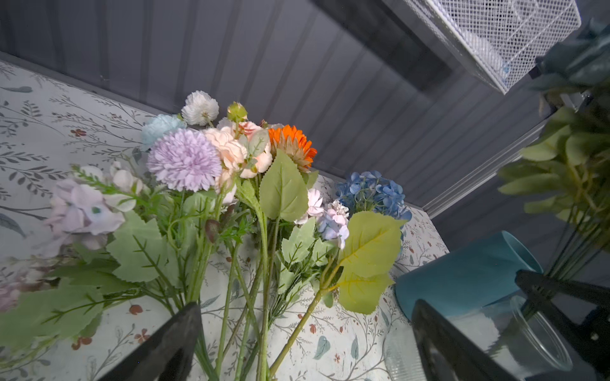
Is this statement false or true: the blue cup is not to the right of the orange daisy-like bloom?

False.

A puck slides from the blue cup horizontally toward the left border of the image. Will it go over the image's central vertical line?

Yes.

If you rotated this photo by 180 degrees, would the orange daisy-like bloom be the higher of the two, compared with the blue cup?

No.

